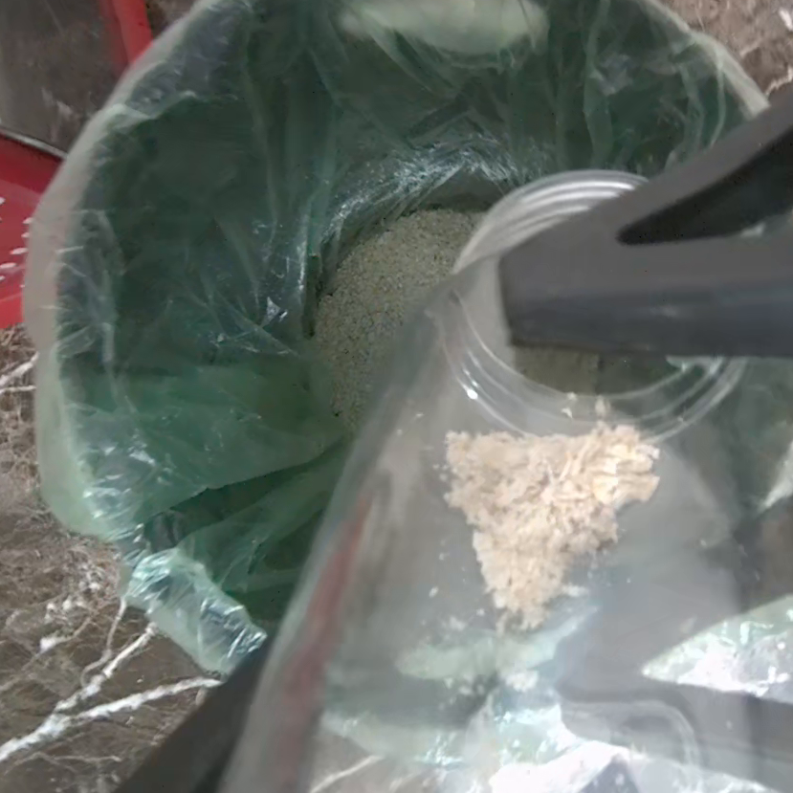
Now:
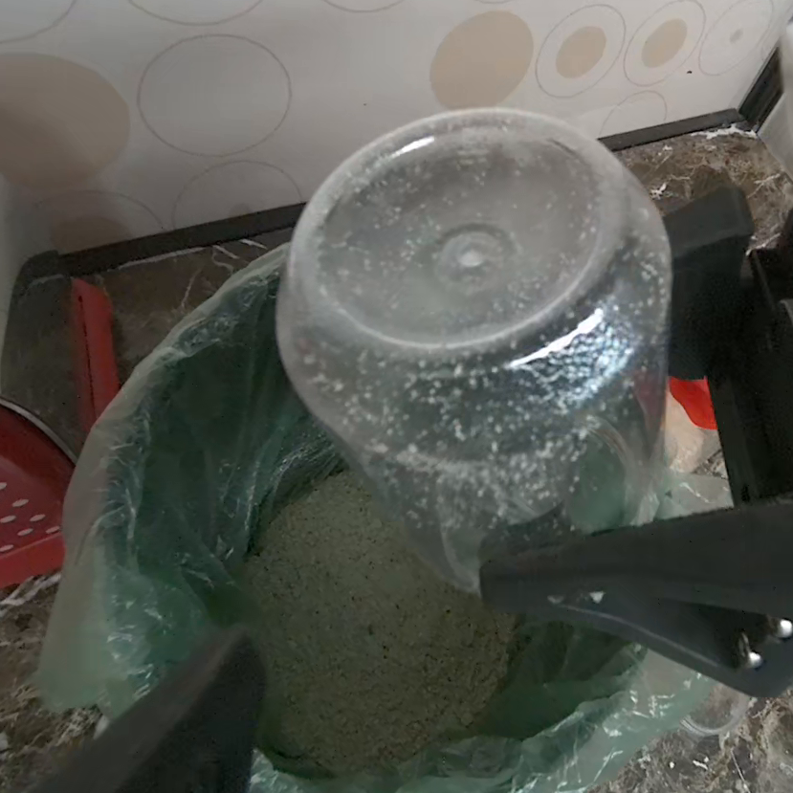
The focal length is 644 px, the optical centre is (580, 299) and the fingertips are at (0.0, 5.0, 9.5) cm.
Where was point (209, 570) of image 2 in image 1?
[257, 342]
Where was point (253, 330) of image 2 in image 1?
[244, 76]
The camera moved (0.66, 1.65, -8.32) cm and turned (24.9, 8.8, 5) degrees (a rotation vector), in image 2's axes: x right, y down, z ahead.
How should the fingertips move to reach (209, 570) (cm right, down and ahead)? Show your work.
Same point in image 1: (257, 342)
Lens distortion: small, but non-square pixels can throw off triangulation
Estimated depth ≈ 28.1 cm
Right of the camera ≈ -16.2 cm
Down from the camera ≈ 11.1 cm
Offset = (right, down, depth) − fingertips = (-16.2, 11.1, 28.1) − (0.0, 5.0, 9.5) = (-16.2, 6.1, 18.6) cm
Would closing now pinch that exact spot? no
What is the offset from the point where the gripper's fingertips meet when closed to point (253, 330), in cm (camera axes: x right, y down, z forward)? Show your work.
Same point in image 1: (244, 76)
Lens distortion: small
With the camera's turn undone = (244, 76) rotated by (-24.9, -8.8, -5) degrees = (117, 393)
Disparity in x = 117 − 253 = -136 px
Pixels from centre = 117 − 580 = -463 px
Depth = (focal length × move right − pixels from centre × move ahead) ÷ disparity = (644 × 0.66 − (-463) × (-8.32)) ÷ (-136) = (425.04 − 3852.16) ÷ (-136) = -3427.12 ÷ (-136) = 25.2 cm
Right of the camera = (x − centre x) × depth ÷ focal length = (253 − 580) × 25.2 ÷ 644 = -12.8 cm
Down from the camera = (y − centre y) × depth ÷ focal length = (330 − 299) × 25.2 ÷ 644 = 1.2 cm
Offset = (right, down, depth) − fingertips = (-12.8, 1.2, 25.2) − (0.0, 5.0, 9.5) = (-12.8, -3.8, 15.7) cm
Would closing now pinch that exact spot? no
